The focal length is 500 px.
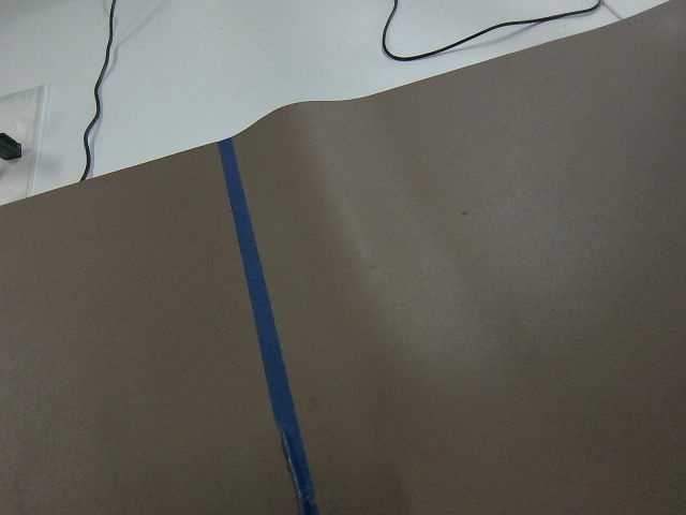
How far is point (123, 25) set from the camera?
2.092 feet

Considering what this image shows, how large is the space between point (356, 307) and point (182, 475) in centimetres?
11.2

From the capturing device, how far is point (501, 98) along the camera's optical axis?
0.326 metres

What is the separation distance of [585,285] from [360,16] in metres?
0.461

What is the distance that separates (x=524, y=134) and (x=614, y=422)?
0.572ft

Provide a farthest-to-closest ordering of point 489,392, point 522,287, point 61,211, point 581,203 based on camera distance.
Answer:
point 61,211 > point 581,203 > point 522,287 > point 489,392

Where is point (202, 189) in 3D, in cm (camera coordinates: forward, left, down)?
(31.7, 9.0, -4.5)

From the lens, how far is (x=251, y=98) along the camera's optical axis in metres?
0.529

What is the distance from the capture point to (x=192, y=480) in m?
0.221

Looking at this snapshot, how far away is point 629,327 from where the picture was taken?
0.232 metres

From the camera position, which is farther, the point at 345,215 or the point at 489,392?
the point at 345,215

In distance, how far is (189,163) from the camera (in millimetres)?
332

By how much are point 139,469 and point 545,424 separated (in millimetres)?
181

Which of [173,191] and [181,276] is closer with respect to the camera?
[181,276]

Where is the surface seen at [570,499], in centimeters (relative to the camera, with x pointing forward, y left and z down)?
(19.8, -9.0, 9.5)

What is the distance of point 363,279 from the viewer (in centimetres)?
26.5

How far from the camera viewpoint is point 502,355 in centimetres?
23.3

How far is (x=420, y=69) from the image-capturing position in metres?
0.522

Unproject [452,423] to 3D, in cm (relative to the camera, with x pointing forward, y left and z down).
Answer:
(21.9, -4.8, 7.2)

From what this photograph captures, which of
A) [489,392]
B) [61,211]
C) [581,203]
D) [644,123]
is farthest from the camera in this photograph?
[61,211]

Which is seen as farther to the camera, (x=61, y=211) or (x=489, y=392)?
(x=61, y=211)

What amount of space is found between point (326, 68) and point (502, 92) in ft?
0.868

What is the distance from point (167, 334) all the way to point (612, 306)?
0.734 ft
